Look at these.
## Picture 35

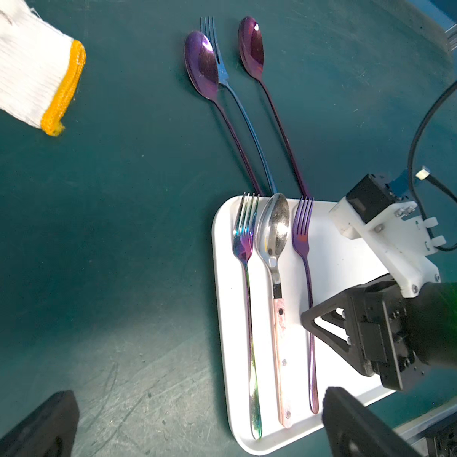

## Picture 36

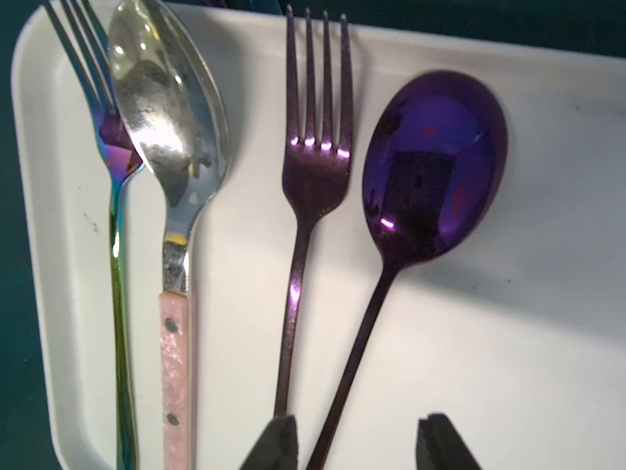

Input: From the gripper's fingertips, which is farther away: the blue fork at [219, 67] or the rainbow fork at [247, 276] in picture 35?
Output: blue fork
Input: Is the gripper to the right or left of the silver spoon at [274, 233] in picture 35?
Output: left
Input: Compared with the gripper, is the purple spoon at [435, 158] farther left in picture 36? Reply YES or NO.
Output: NO
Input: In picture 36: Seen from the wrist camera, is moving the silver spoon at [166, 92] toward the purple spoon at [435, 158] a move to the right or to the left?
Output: right
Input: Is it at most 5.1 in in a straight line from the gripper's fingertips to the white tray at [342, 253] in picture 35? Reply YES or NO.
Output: NO
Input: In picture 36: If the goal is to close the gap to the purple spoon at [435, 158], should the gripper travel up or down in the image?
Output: up
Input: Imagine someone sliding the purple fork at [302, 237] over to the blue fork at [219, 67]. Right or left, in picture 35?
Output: left
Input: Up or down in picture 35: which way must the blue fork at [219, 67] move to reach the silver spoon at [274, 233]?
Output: down
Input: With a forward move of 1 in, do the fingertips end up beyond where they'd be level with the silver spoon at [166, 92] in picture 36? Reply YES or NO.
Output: NO
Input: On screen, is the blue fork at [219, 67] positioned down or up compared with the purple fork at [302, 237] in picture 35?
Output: up
